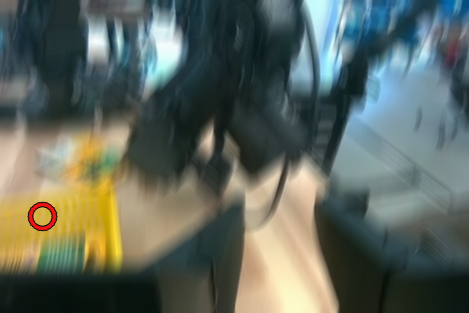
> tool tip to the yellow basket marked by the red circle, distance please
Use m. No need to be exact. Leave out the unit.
0.25
